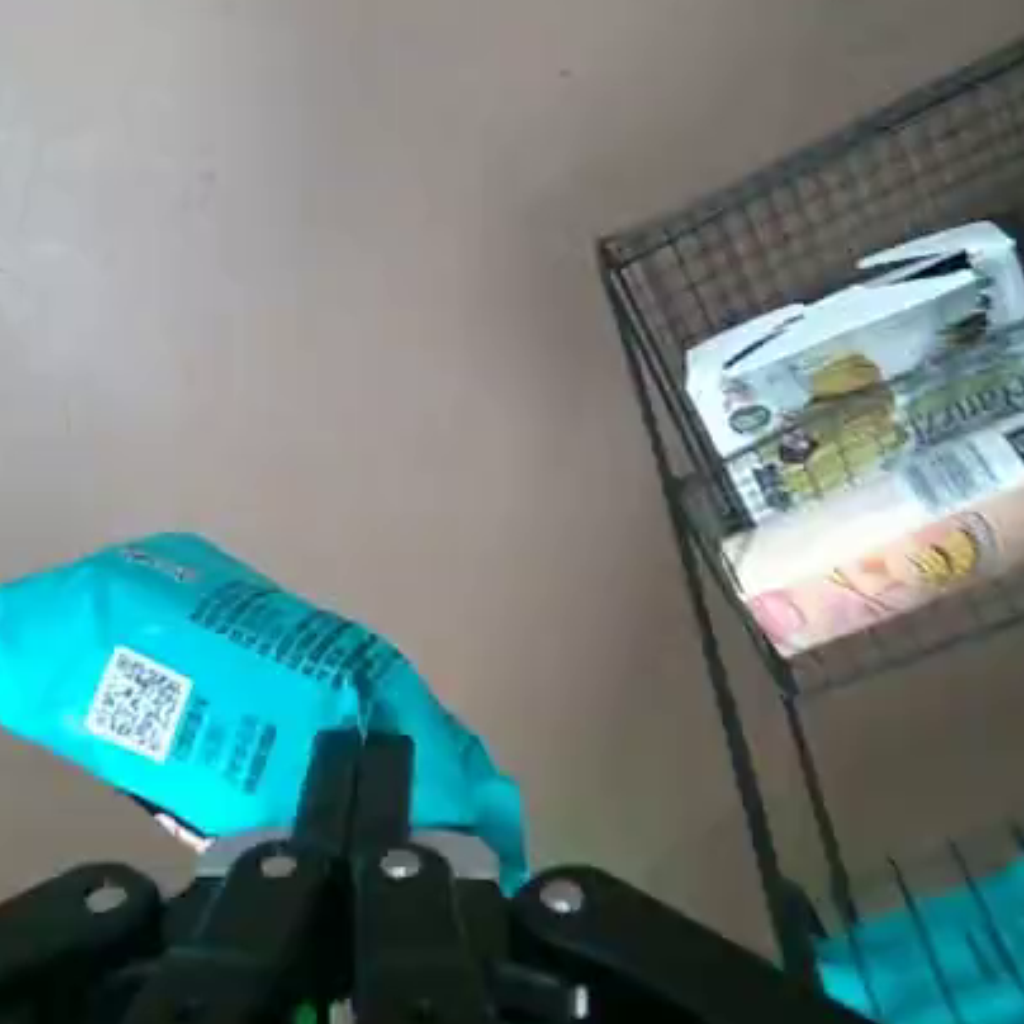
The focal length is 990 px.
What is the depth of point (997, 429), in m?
0.334
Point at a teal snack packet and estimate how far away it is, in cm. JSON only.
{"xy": [150, 660], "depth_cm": 16.0}
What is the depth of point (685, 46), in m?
0.479
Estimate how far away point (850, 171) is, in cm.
48.4
